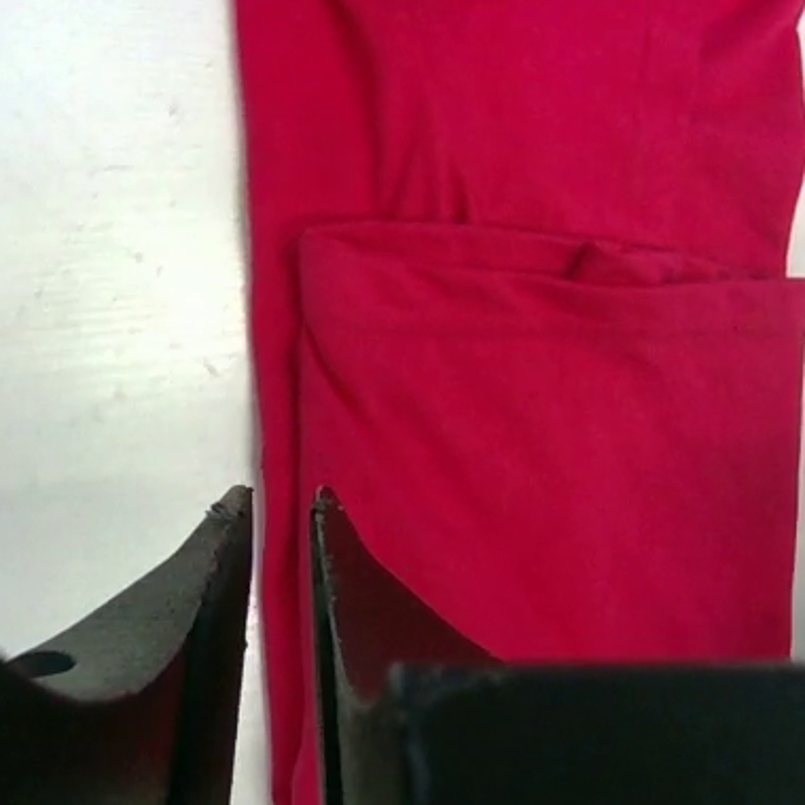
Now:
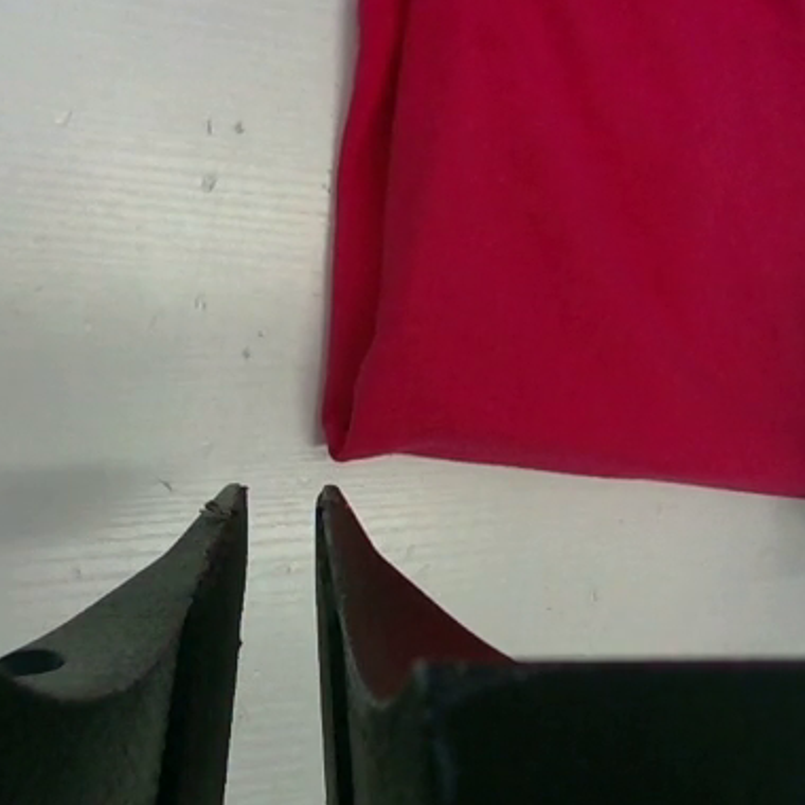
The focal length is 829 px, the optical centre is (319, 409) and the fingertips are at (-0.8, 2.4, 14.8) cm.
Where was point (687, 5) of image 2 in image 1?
[547, 393]
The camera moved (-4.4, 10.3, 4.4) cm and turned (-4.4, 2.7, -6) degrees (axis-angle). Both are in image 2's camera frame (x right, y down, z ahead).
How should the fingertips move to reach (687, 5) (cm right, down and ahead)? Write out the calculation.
Same point in image 1: (547, 393)
Lens distortion: small
With the camera's turn undone = (547, 393) rotated by (4.4, -2.7, 6) degrees = (510, 352)
Shift in y = 352 - 5 = 347 px
Pixels from centre = 352 - 409 = -57 px
Depth = (focal length × move down - pixels from centre × move ahead) / shift = (829 × 10.3 - (-57) × 4.4) / 347 = (8538.7 - (-250.8)) / 347 = 8789.5 / 347 = 25.3 cm
Right of the camera ≈ 11.4 cm
Down from the camera ≈ -12.5 cm
Offset = (right, down, depth) - fingertips = (11.4, -12.5, 25.3) - (-0.8, 2.4, 14.8) = (12.2, -14.9, 10.5) cm
Is that point where the fingertips would close? no
